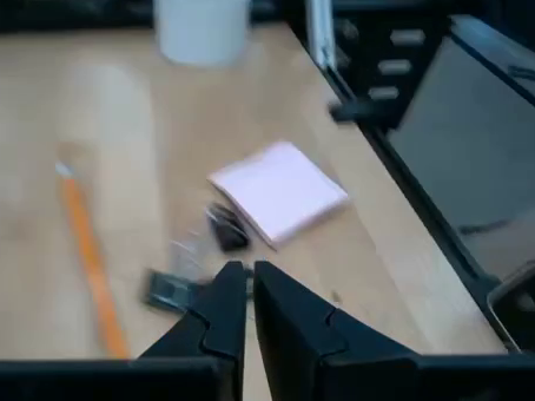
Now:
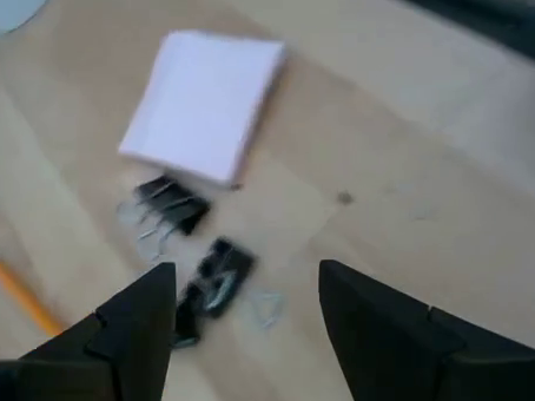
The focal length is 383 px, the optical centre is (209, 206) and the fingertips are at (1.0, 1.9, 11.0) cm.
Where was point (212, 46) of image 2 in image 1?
[307, 168]
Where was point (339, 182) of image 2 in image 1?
[338, 285]
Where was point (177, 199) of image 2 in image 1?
[232, 226]
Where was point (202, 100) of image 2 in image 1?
[282, 189]
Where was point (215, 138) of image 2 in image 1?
[278, 214]
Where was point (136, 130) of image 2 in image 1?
[231, 174]
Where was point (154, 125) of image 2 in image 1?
[245, 180]
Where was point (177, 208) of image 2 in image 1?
[228, 231]
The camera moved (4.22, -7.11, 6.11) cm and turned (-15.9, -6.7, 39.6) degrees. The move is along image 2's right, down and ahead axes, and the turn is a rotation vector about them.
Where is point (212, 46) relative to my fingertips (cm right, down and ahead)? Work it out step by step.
In image 1: (307, 168)
Lens distortion: small
Without the rotation = (307, 168) rotated by (15.9, 6.7, -39.6) degrees = (273, -19)
Shift in y = -19 - 46 = -65 px
Pixels from centre = -19 - 206 = -225 px
Depth = (focal length * move down - pixels from centre * move ahead) / shift = (383 * (-7.11) - (-225) * 6.11) / (-65) = (-2723.13 - (-1374.75)) / (-65) = -1348.38 / (-65) = 20.7 cm
Right of the camera = (x - centre x) * depth / focal length = (212 - 209) * 20.7 / 383 = 0.2 cm
Down from the camera = (y - centre y) * depth / focal length = (46 - 206) * 20.7 / 383 = -8.6 cm
From the fingertips = (right, down, depth) - fingertips = (0.2, -8.6, 20.7) - (1.0, 1.9, 11.0) = (-0.8, -10.5, 9.7) cm
Is that point where the fingertips would close? no
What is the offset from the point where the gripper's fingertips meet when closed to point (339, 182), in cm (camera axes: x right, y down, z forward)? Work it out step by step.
In image 1: (338, 285)
Lens distortion: small
Without the rotation = (338, 285) rotated by (15.9, 6.7, -39.6) degrees = (375, 65)
Shift in y = 65 - 182 = -117 px
Pixels from centre = 65 - 206 = -141 px
Depth = (focal length * move down - pixels from centre * move ahead) / shift = (383 * (-7.11) - (-141) * 6.11) / (-117) = (-2723.13 - (-861.51)) / (-117) = -1861.62 / (-117) = 15.9 cm
Right of the camera = (x - centre x) * depth / focal length = (339 - 209) * 15.9 / 383 = 5.4 cm
Down from the camera = (y - centre y) * depth / focal length = (182 - 206) * 15.9 / 383 = -1.0 cm
From the fingertips = (right, down, depth) - fingertips = (5.4, -1.0, 15.9) - (1.0, 1.9, 11.0) = (4.4, -2.9, 4.9) cm
Is that point where the fingertips would close? no
